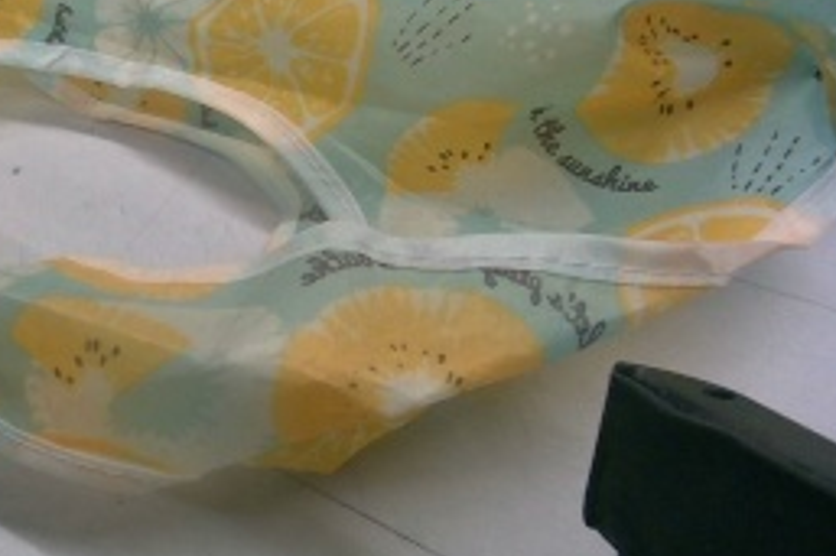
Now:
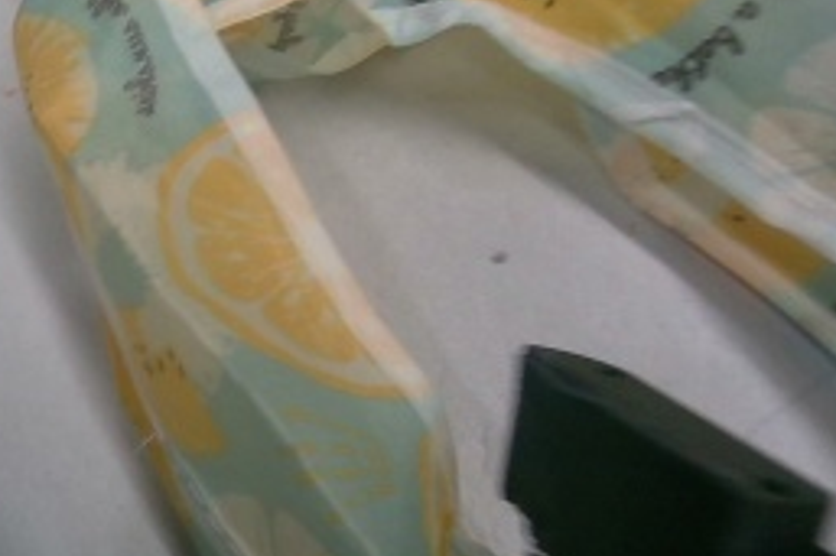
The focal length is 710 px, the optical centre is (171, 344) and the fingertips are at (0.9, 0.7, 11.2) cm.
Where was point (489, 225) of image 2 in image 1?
[8, 157]
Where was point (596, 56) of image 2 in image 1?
[16, 43]
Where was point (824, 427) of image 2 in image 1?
[209, 185]
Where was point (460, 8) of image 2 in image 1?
out of view
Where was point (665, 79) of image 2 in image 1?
[51, 40]
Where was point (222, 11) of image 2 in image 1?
out of view
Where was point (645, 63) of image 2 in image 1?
[40, 36]
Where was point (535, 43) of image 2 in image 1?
out of view
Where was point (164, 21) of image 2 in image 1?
out of view
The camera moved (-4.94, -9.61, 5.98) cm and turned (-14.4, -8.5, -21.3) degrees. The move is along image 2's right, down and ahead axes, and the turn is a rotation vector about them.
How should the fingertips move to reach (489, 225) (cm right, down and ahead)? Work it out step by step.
Match in image 1: (8, 157)
Lens distortion: small
Corrected for the turn = (8, 157) rotated by (14.4, 8.5, 21.3) degrees = (223, -77)
Shift in y = -77 - 225 = -302 px
Pixels from centre = -77 - 344 = -421 px
Depth = (focal length × move down - pixels from centre × move ahead) / shift = (710 × (-9.61) - (-421) × 5.98) / (-302) = (-6823.1 - (-2517.58)) / (-302) = -4305.52 / (-302) = 14.3 cm
Right of the camera = (x - centre x) × depth / focal length = (489 - 171) × 14.3 / 710 = 6.4 cm
Down from the camera = (y - centre y) × depth / focal length = (225 - 344) × 14.3 / 710 = -2.4 cm
From the fingertips = (right, down, depth) - fingertips = (6.4, -2.4, 14.3) - (0.9, 0.7, 11.2) = (5.5, -3.1, 3.1) cm
Between the fingers? no
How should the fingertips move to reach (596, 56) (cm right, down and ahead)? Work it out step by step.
Match in image 1: (16, 43)
Lens distortion: small
Corrected for the turn = (16, 43) rotated by (14.4, 8.5, 21.3) degrees = (279, -213)
Shift in x = 279 - 596 = -317 px
Pixels from centre = 279 - 171 = 108 px
Depth = (focal length × move right - pixels from centre × move ahead) / shift = (710 × (-4.94) - 108 × 5.98) / (-317) = (-3507.4 - 645.84) / (-317) = -4153.24 / (-317) = 13.1 cm
Right of the camera = (x - centre x) × depth / focal length = (596 - 171) × 13.1 / 710 = 7.8 cm
Down from the camera = (y - centre y) × depth / focal length = (56 - 344) × 13.1 / 710 = -5.3 cm
From the fingertips = (right, down, depth) - fingertips = (7.8, -5.3, 13.1) - (0.9, 0.7, 11.2) = (6.9, -6.0, 1.9) cm
Between the fingers? no
